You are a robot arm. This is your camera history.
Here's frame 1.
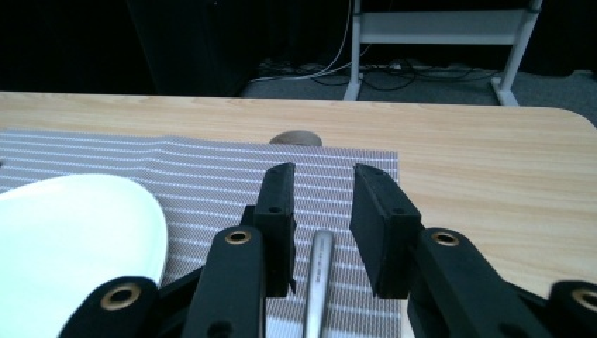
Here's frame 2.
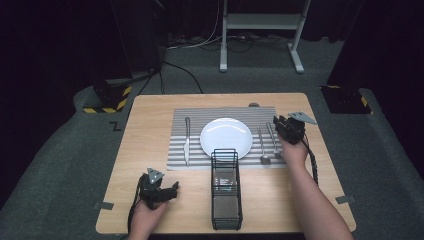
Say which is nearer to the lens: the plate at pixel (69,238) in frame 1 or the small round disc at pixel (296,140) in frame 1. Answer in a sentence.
For the plate at pixel (69,238) in frame 1 versus the small round disc at pixel (296,140) in frame 1, closer to the camera is the plate.
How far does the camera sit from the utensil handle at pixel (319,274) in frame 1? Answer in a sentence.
From where the picture was taken, the utensil handle at pixel (319,274) in frame 1 is about 17.5 centimetres away.
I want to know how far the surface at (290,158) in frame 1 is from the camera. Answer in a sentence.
Along the camera's viewing axis, the surface at (290,158) in frame 1 is 26.6 centimetres out.
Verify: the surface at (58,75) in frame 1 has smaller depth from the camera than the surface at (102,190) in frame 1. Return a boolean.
False
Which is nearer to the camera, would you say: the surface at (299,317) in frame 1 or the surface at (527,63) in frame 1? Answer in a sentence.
Checking the surface at (299,317) in frame 1 against the surface at (527,63) in frame 1, the one with less depth is the surface at (299,317) in frame 1.
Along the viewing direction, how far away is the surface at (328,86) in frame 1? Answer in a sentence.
From the lens, the surface at (328,86) in frame 1 is about 171.9 centimetres away.
